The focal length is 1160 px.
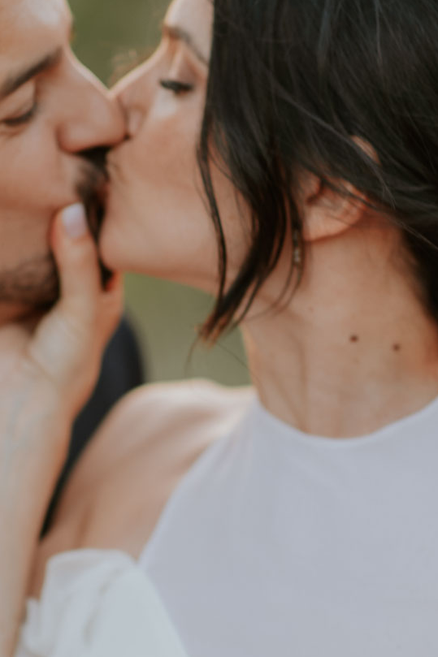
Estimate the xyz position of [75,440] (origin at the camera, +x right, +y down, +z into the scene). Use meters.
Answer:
(-0.37, 0.29, 2.97)

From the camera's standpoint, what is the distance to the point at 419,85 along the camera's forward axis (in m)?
2.20

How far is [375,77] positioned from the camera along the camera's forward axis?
220cm

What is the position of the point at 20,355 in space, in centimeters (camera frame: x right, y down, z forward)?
(-45, 6, 264)

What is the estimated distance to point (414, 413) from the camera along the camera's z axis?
2.37m

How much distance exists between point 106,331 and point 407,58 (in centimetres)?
96

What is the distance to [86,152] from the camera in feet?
8.75

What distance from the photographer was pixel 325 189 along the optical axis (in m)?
2.27

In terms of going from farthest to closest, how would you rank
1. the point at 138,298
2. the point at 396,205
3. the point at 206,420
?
the point at 138,298, the point at 206,420, the point at 396,205

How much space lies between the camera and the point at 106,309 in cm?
271

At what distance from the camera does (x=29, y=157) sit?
8.45 ft

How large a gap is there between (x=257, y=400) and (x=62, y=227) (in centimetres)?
58

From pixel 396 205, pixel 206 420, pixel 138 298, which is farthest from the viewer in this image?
pixel 138 298

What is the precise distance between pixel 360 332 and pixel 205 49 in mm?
661

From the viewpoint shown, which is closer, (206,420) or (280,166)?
(280,166)

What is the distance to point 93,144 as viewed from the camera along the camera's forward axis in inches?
103

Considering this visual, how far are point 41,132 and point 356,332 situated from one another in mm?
838

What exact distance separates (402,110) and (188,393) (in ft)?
3.33

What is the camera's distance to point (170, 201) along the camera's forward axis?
8.05 feet

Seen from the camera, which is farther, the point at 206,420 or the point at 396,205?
the point at 206,420

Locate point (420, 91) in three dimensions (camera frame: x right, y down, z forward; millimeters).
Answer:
(381, -448, 2198)

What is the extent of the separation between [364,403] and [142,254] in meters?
0.57
